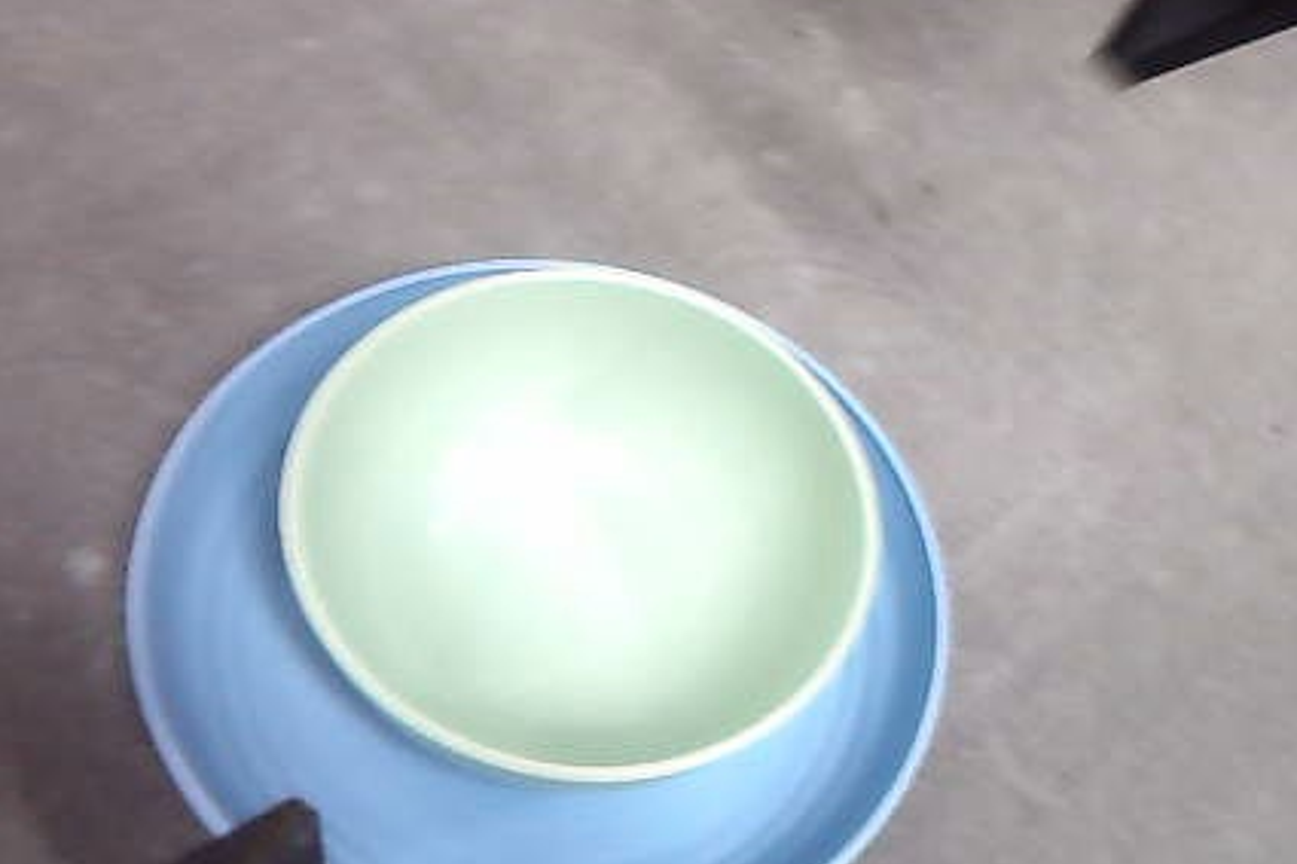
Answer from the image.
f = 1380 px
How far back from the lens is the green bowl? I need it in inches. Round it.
15

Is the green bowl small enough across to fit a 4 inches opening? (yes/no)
no

